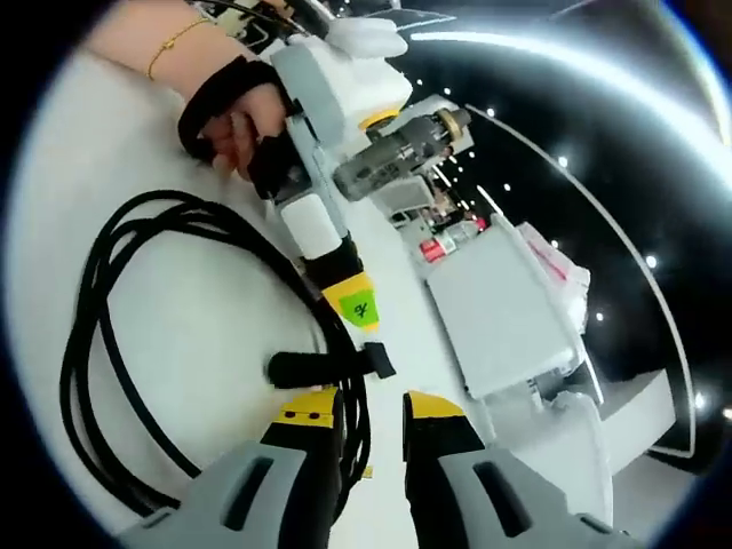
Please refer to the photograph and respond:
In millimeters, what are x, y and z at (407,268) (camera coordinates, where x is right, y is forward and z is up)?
(66, 549, 15)

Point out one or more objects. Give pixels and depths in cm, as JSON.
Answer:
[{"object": "Velcro strap", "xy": [327, 366], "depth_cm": 13.1}]

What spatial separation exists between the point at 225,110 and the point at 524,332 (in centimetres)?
57.0

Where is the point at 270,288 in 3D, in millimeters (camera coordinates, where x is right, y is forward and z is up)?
(-65, 135, -8)

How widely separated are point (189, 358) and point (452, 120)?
1.377 feet

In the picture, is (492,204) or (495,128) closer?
(495,128)

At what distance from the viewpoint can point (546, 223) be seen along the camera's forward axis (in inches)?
143.26

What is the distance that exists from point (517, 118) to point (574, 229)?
196.4 centimetres

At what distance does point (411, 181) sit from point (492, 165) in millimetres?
4302

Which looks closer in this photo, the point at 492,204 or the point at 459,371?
the point at 459,371

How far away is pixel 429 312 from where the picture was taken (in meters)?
0.53

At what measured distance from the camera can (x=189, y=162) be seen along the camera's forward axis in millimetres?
106

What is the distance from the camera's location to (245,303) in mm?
112

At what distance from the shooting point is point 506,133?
3.35 meters

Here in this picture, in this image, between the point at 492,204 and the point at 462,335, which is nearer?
the point at 462,335

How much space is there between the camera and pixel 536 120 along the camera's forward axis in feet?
7.71

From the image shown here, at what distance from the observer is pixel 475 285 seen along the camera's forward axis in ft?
1.82

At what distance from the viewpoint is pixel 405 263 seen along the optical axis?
0.55 metres
